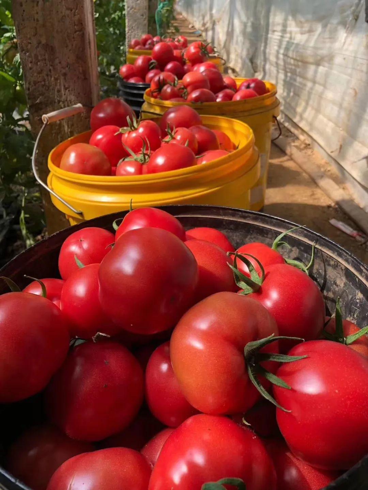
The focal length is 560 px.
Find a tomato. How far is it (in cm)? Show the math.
Position in the image: (219, 352)
Edge pixels: (206, 412), (232, 292)
Size in pixels = sqrt((232 - 206)^2 + (412 - 292)^2) = 123 px
Actual size ≈ 9.3 cm
Depth = focal length * actual size / size in pixels = 560 * 9.3 / 123 = 42.3 cm
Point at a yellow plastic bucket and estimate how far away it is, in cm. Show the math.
Position in the image: (163, 184)
Edge pixels: (51, 195), (259, 167)
Size in pixels = sqrt((259 - 51)^2 + (195 - 167)^2) = 210 px
Actual size ≈ 25.1 cm
Depth = focal length * actual size / size in pixels = 560 * 25.1 / 210 = 66.9 cm
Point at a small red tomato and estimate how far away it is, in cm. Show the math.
Position in the image: (165, 390)
Edge pixels: (154, 350), (175, 426)
Size in pixels = sqrt((175 - 154)^2 + (426 - 350)^2) = 79 px
Actual size ≈ 6.3 cm
Depth = focal length * actual size / size in pixels = 560 * 6.3 / 79 = 44.7 cm
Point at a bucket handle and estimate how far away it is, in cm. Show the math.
Position in the image: (45, 122)
Edge pixels: (52, 195), (59, 109)
Size in pixels = sqrt((59 - 52)^2 + (195 - 109)^2) = 86 px
Actual size ≈ 11.2 cm
Depth = focal length * actual size / size in pixels = 560 * 11.2 / 86 = 72.9 cm
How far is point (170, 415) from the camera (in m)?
0.450
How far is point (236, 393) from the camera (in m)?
0.414
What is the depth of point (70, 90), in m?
0.814
